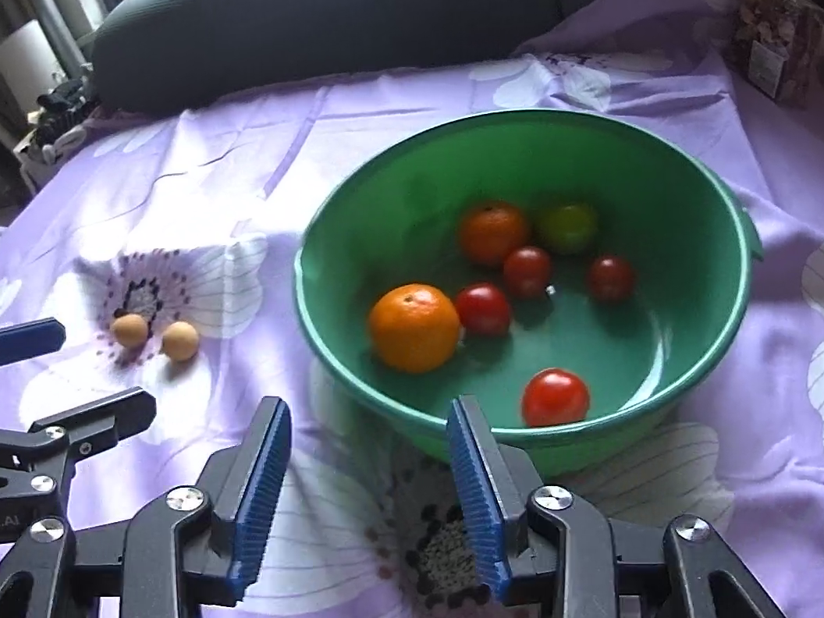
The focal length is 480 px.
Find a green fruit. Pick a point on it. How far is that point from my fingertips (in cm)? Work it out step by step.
Where the fingertips would meet: at (376, 417), depth ≈ 12.9 cm
Green fruit: at (568, 229), depth ≈ 25.6 cm
Forward = object depth - fingertip depth = 25.6 - 12.9 = 12.7 cm
Right of the fingertips ≈ 11.0 cm
Down from the fingertips ≈ -6.7 cm
Total distance = √(forward² + right² + down²) = √(12.7² + 11.0² + (-6.7)²) = 18.1 cm
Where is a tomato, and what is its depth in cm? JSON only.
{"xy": [555, 398], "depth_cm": 18.9}
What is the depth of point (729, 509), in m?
0.148
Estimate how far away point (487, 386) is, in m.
0.231
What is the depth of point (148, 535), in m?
0.064
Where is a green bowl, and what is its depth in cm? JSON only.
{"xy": [385, 229], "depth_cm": 28.0}
